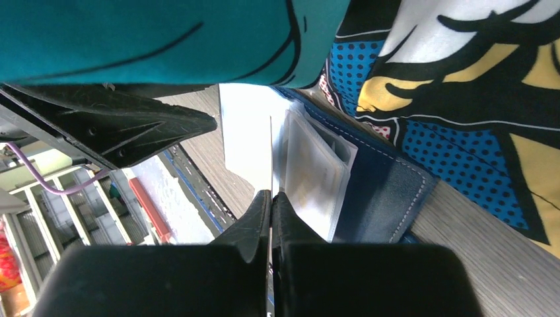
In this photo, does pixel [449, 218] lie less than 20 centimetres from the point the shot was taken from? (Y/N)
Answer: Y
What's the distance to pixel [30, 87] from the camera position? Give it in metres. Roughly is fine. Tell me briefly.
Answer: In this image, the depth of pixel [30, 87] is roughly 0.14 metres.
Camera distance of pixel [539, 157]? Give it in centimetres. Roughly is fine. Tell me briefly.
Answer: The z-distance from the camera to pixel [539, 157] is 9 centimetres.
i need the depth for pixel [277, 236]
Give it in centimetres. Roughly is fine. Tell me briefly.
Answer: The distance from the camera to pixel [277, 236] is 9 centimetres.
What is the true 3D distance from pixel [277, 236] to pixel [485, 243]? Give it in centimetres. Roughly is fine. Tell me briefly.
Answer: Pixel [485, 243] lies at a distance from pixel [277, 236] of about 9 centimetres.
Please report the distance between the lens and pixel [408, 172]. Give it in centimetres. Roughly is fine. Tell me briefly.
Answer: In this image, the depth of pixel [408, 172] is roughly 13 centimetres.
